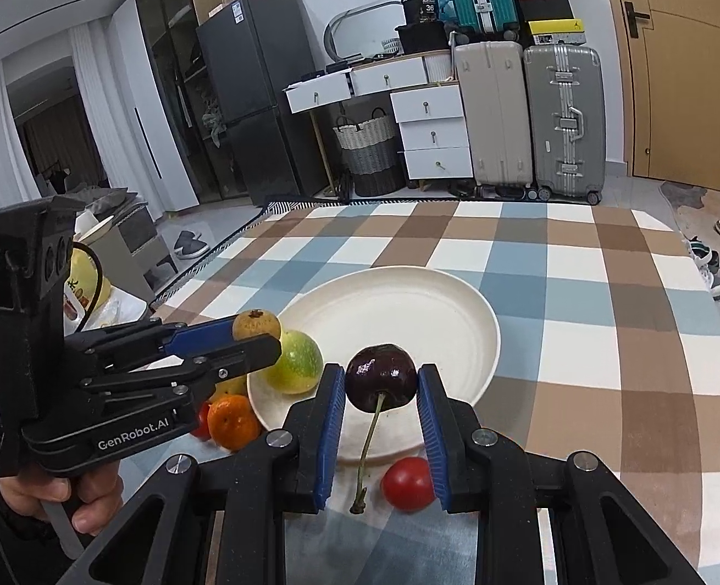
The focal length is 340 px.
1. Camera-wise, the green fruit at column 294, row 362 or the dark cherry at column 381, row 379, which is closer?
dark cherry
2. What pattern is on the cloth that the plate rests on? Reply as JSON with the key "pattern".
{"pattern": "checked"}
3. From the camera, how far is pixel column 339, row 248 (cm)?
44.9
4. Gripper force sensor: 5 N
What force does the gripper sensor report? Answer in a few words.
5 N
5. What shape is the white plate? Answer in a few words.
Round
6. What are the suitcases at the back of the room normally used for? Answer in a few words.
Carrying belongings when travelling
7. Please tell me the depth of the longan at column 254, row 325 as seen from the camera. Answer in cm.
18.7
